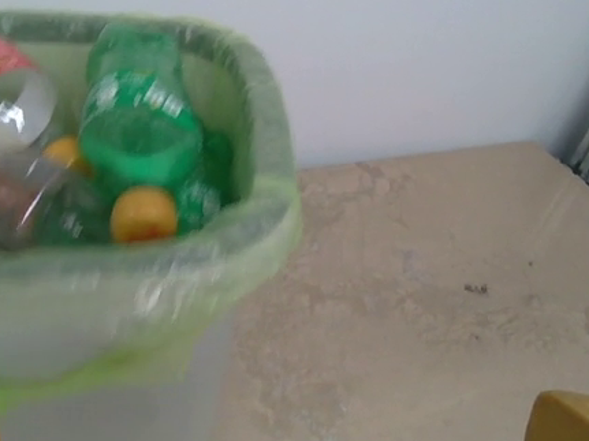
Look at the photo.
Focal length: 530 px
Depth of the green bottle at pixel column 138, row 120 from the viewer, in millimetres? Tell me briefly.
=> The depth of the green bottle at pixel column 138, row 120 is 264 mm.
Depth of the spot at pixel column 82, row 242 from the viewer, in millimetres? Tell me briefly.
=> The depth of the spot at pixel column 82, row 242 is 248 mm.
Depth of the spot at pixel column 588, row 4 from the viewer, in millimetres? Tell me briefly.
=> The depth of the spot at pixel column 588, row 4 is 795 mm.
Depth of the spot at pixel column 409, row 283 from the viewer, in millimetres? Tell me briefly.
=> The depth of the spot at pixel column 409, row 283 is 642 mm.
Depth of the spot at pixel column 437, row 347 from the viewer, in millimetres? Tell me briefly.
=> The depth of the spot at pixel column 437, row 347 is 575 mm.
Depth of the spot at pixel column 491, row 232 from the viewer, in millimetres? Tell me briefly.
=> The depth of the spot at pixel column 491, row 232 is 736 mm.
